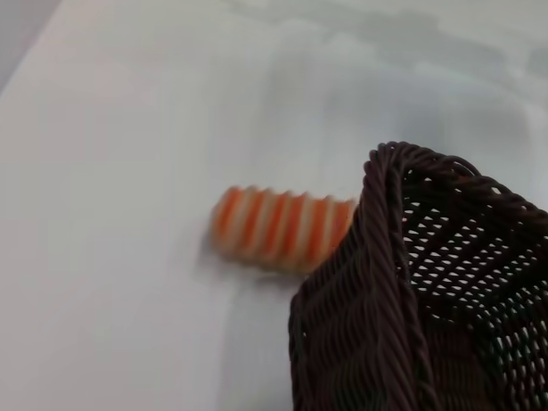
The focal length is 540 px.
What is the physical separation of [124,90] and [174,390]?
12.55 inches

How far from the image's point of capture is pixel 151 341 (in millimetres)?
409

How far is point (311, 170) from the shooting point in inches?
20.59

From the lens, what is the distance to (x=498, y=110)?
0.60 meters

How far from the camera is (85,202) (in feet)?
1.57

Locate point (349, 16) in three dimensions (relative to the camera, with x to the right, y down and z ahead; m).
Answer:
(0.094, -0.234, 0.677)

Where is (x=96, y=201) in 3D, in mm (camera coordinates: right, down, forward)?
(-157, -4, 481)

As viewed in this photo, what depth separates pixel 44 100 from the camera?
0.55 metres

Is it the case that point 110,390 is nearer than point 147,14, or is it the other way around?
point 110,390

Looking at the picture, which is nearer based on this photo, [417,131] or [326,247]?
[326,247]

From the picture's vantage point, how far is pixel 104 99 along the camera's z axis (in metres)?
0.56

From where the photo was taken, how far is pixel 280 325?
421 millimetres

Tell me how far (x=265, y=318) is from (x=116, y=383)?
0.385 feet

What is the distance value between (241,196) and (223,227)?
32 mm

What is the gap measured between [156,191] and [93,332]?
139 mm

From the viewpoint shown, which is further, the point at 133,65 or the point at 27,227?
the point at 133,65

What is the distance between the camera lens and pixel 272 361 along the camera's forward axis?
0.40 m

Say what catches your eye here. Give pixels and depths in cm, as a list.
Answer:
- long bread [281,226]: 44.2 cm
